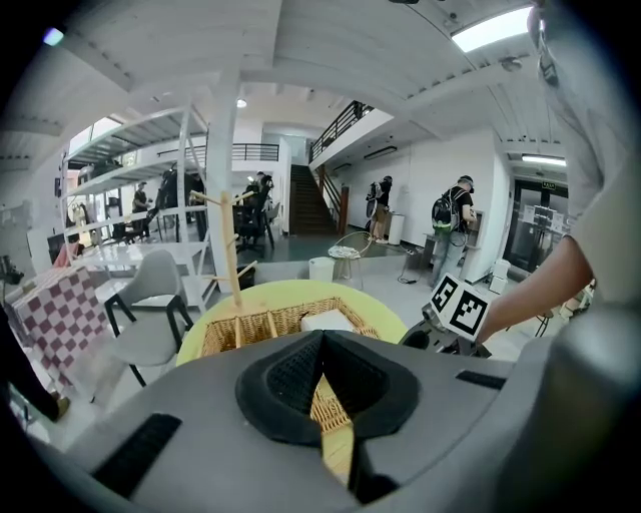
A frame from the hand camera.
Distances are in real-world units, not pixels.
**Question:** How far from the spot at pixel column 437, row 268 is the spot at pixel column 215, row 244?
**Answer:** 9 feet

**Question:** What's the as-the-crow-flies distance from the spot at pixel column 398, row 170 to the spot at pixel column 422, row 305?
**Answer:** 10 feet

**Question:** camera to the spot at pixel column 215, row 244 distance pls
**Answer:** 5 feet

**Question:** Between the spot at pixel column 272, row 160 and the spot at pixel column 447, row 179, how far is it?
**Answer:** 20 feet

**Question:** Where along the depth axis is the spot at pixel column 437, row 268, counting from the camera?
**Answer:** 6 feet

**Question:** Depth of the spot at pixel column 272, row 160 from the viewer?
**Answer:** 18 feet

